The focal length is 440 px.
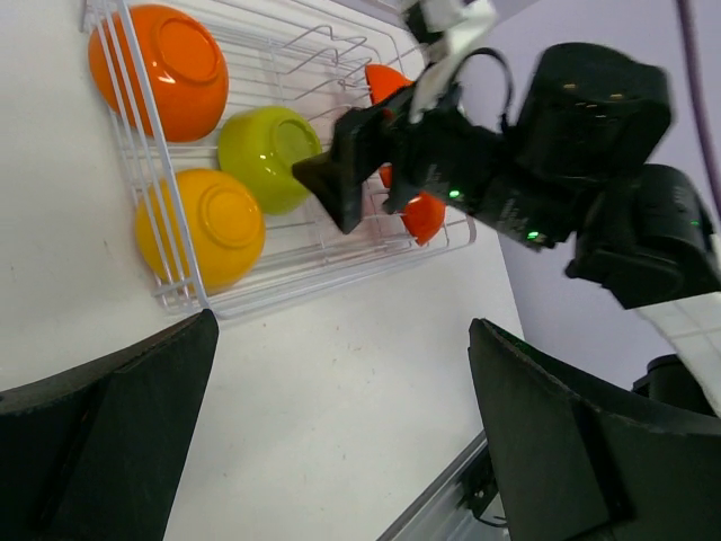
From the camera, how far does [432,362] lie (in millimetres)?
653

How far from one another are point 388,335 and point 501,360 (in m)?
0.483

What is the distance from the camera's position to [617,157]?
0.776ft

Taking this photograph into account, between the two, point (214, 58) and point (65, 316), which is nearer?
point (65, 316)

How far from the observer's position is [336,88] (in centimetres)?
60.5

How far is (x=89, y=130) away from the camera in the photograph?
1.191 ft

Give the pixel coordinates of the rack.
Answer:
[148,169]

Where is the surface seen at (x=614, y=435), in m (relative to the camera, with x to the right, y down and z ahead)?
(0.037, 0.024, 0.063)

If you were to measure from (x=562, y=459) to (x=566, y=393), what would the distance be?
0.038ft

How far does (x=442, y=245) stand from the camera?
0.736 metres

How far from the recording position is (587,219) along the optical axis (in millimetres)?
270

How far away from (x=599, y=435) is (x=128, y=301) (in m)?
0.372

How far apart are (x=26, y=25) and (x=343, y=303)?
389 mm

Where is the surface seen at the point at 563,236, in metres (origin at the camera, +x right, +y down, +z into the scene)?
(0.133, -0.024, 0.285)

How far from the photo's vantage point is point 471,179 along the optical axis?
288mm

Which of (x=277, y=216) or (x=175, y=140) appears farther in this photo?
(x=277, y=216)

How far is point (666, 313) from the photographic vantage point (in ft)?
0.975

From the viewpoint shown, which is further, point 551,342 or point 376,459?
point 551,342
